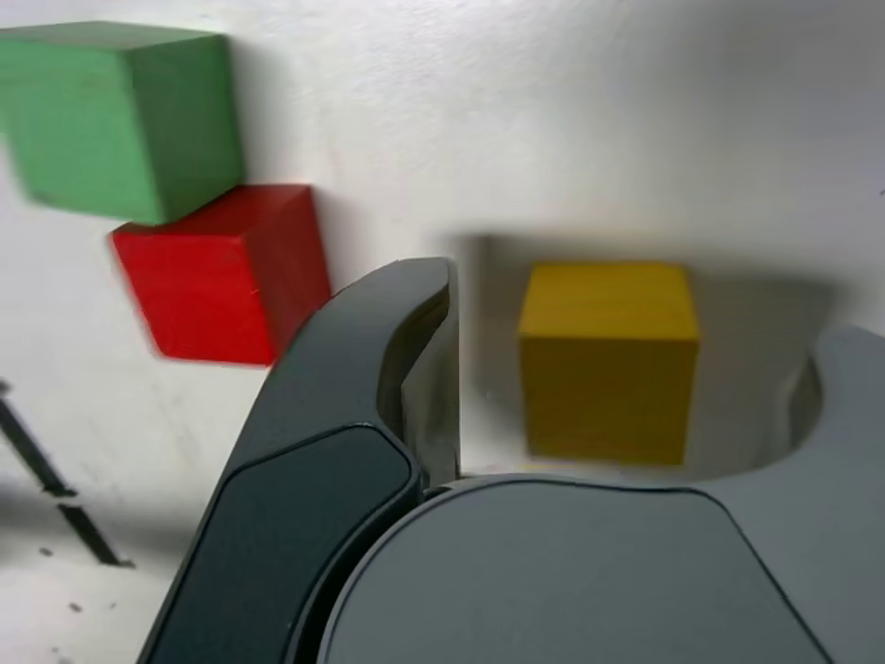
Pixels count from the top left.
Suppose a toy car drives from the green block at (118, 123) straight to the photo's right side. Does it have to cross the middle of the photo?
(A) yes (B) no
A
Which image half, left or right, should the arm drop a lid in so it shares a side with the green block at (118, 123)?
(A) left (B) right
A
